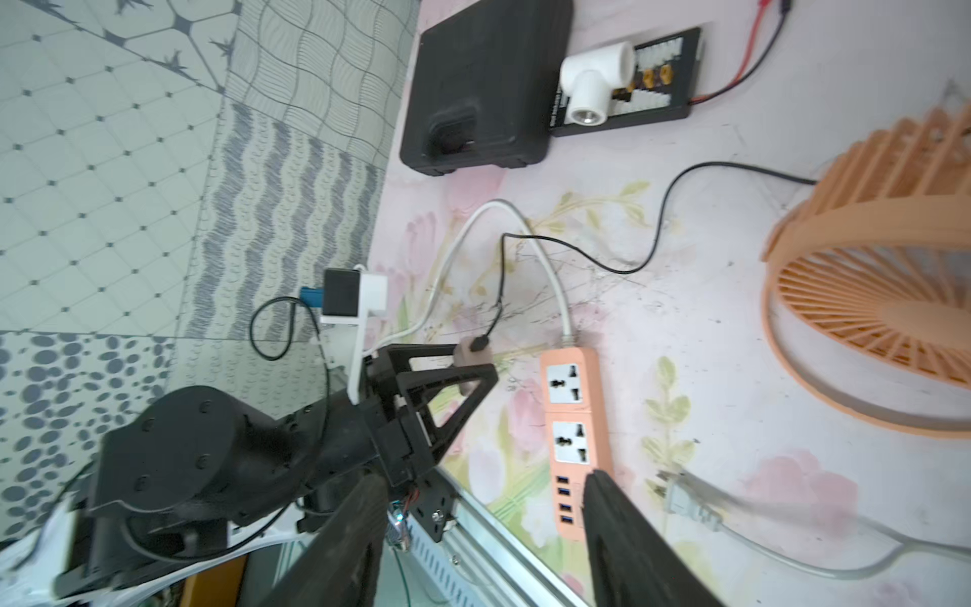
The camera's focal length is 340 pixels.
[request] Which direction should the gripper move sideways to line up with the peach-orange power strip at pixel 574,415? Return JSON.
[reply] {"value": "right"}
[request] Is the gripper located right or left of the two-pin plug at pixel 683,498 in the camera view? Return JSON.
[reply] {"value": "left"}
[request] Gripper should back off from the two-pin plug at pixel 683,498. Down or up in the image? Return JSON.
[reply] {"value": "up"}
